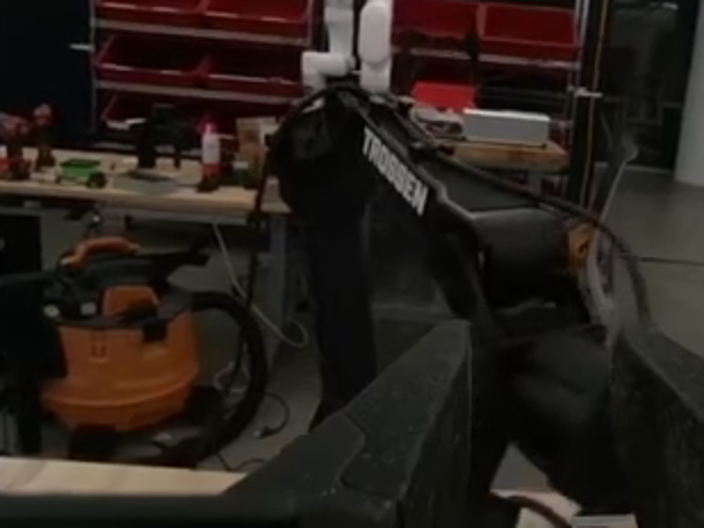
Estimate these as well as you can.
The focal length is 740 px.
- Which is nearer in depth, the spot at pixel (169, 317) or the spot at pixel (7, 196)? Use a full sentence.
- For the spot at pixel (169, 317) versus the spot at pixel (7, 196), closer to the camera is the spot at pixel (169, 317).
- Check whether the spot at pixel (146, 319) lies at a greater depth than the spot at pixel (367, 162). Write 1 for yes and 0 for no.
- 1
- Estimate the camera's range to the spot at pixel (563, 28). Use a full sentence.
- The distance between the lens and the spot at pixel (563, 28) is 11.6 ft.
- What is the direct line distance between the spot at pixel (169, 317) and the spot at pixel (563, 28)? Use a full sentence.
- The Euclidean distance from the spot at pixel (169, 317) to the spot at pixel (563, 28) measures 7.7 ft.
- Taking 6.1 ft as the threshold, is the spot at pixel (233, 451) beyond it from the camera? Write 1 for yes and 0 for no.
- 1
